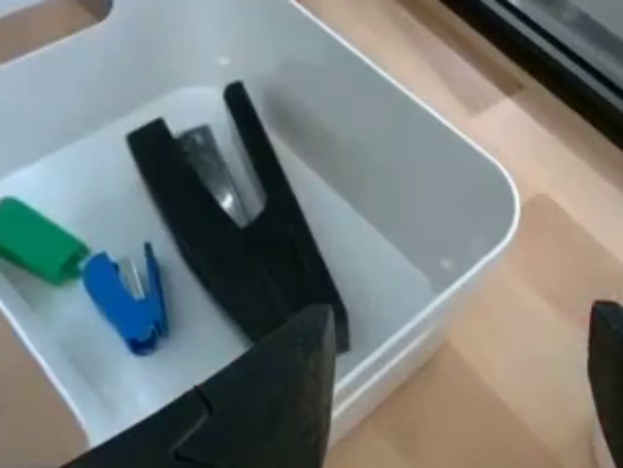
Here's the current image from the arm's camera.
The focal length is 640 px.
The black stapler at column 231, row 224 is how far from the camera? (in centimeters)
24.4 centimeters
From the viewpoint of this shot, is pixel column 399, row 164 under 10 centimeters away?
no
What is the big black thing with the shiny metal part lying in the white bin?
It looks like a black stapler, lying with its jaws spread open.
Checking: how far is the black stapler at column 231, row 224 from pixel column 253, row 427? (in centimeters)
18.0 centimeters
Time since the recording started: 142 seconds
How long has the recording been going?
The recording has been going for 142 seconds.
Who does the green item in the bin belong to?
I can't tell from the photo who owns the green item.
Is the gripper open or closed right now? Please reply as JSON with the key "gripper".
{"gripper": "open"}
